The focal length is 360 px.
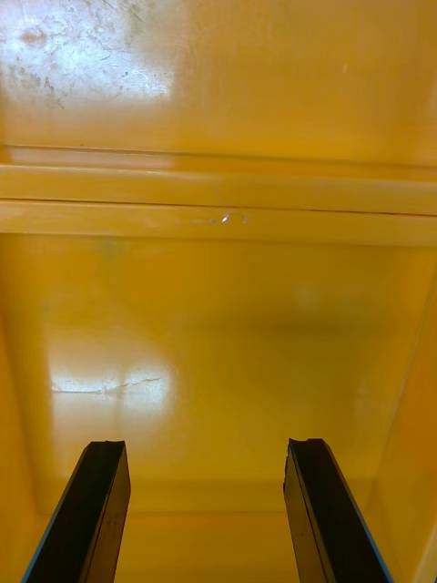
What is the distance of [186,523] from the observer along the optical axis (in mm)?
317

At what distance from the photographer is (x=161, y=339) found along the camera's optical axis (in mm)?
257

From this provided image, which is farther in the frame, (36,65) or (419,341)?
(419,341)

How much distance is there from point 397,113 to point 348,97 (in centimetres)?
3.2

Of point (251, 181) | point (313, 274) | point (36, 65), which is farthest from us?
point (313, 274)

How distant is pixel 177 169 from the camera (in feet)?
0.676

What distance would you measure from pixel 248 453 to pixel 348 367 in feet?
0.363

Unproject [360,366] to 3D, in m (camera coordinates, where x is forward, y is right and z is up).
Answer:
(0.272, 0.115, -0.064)

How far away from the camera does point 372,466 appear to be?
1.020ft

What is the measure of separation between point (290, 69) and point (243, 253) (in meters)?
0.110

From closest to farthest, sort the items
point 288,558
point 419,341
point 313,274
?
point 313,274
point 419,341
point 288,558

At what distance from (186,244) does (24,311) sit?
12.3 cm

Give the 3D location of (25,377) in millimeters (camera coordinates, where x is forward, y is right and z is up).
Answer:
(266, -138, -71)

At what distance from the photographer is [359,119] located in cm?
21.0

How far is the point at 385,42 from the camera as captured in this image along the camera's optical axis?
19.6 centimetres

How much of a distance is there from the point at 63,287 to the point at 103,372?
71mm

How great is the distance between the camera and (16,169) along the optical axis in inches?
5.92

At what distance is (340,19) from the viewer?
0.627 ft

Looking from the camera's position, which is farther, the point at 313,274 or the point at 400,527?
the point at 400,527

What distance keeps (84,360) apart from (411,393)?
24.8 cm

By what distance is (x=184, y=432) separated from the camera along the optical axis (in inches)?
11.37

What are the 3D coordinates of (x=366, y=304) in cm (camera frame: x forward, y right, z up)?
(25.3, 11.1, -1.6)
